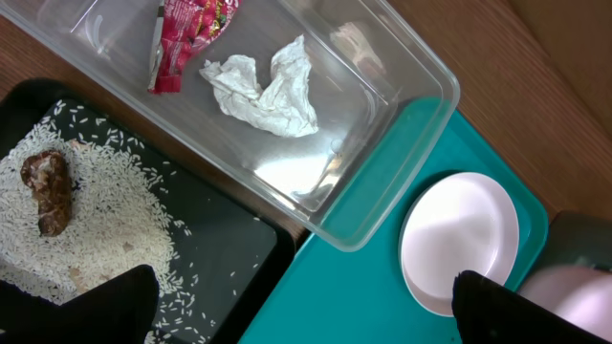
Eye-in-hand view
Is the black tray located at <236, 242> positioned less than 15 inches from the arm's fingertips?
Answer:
Yes
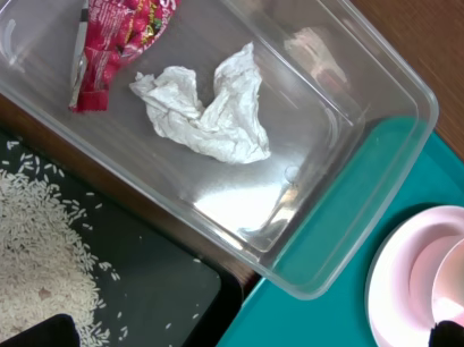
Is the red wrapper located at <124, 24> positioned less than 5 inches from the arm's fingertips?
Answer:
No
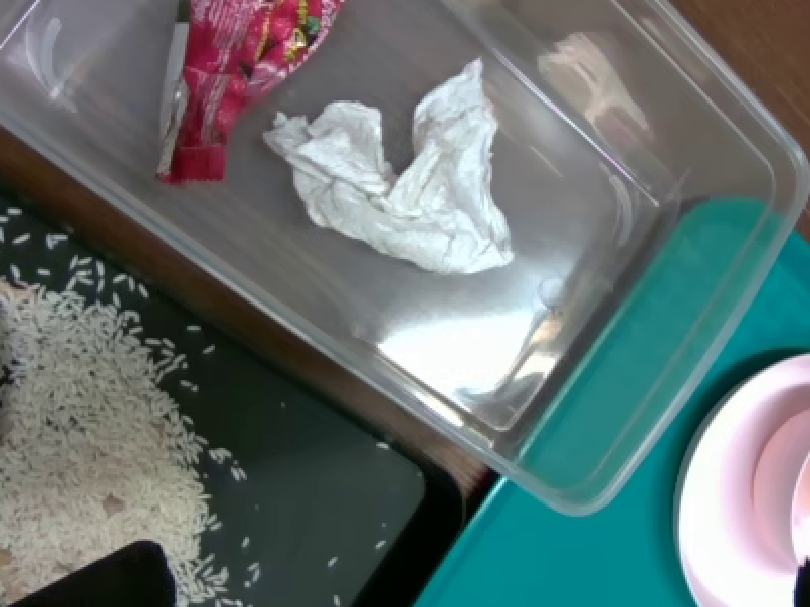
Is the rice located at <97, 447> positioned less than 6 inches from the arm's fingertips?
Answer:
No
